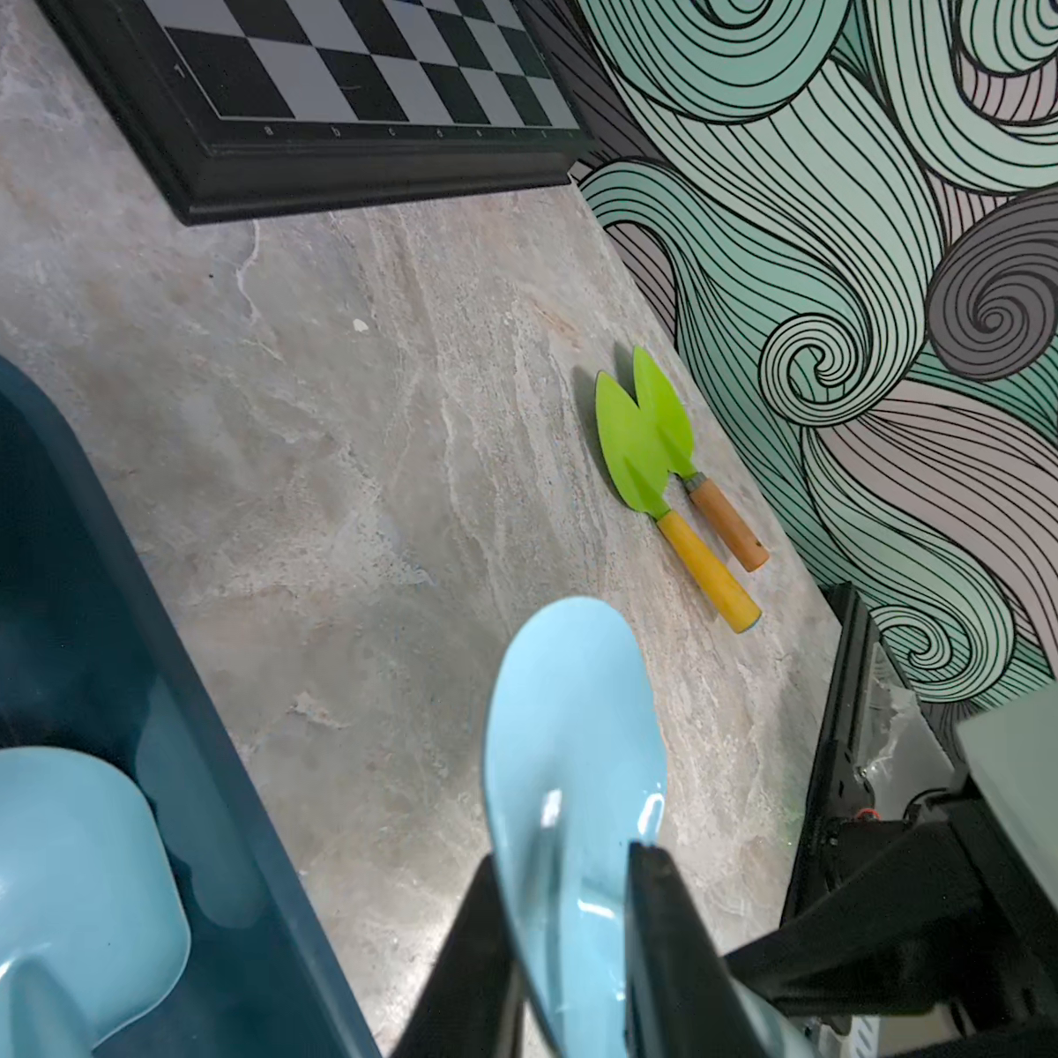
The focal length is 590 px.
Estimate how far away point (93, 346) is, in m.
0.225
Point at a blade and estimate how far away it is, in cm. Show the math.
Position in the image: (656, 394)
Edge pixels: (634, 352), (694, 472)
Size in pixels = sqrt((694 - 634)^2 + (472 - 352)^2) = 134 px
Actual size: about 10.4 cm
Distance from the camera = focal length * actual size / size in pixels = 590 * 10.4 / 134 = 45.8 cm
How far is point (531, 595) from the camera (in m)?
0.333
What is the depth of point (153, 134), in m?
0.253
